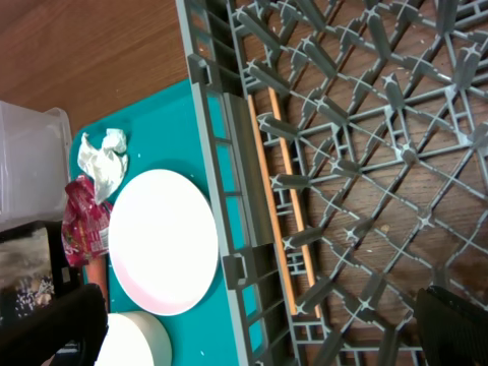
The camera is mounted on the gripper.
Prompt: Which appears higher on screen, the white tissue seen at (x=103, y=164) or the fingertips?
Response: the white tissue seen at (x=103, y=164)

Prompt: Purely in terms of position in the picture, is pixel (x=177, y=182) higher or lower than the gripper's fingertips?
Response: higher

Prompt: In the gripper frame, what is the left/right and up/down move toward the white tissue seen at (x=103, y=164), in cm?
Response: 23 centimeters left, 10 centimeters down

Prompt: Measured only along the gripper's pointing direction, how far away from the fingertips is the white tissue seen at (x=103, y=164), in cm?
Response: 36 centimeters

